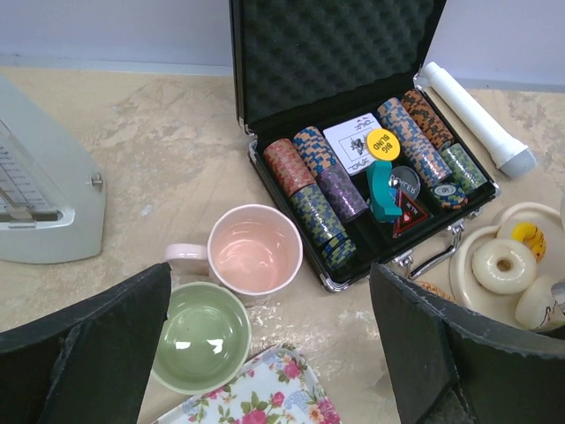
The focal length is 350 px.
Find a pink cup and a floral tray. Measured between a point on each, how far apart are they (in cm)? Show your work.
Pink cup: pixel (252, 255), depth ≈ 39.6 cm
Floral tray: pixel (275, 389), depth ≈ 35.1 cm
Gap across the image ≈ 13.5 cm
Depth gap = 39.6 - 35.1 = 4.5 cm
Distance = √(gap across the image² + depth gap²) = √(13.5² + 4.5²) = 14.2 cm
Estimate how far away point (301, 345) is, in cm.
37.5
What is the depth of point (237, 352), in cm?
30.8
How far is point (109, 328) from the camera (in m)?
0.096
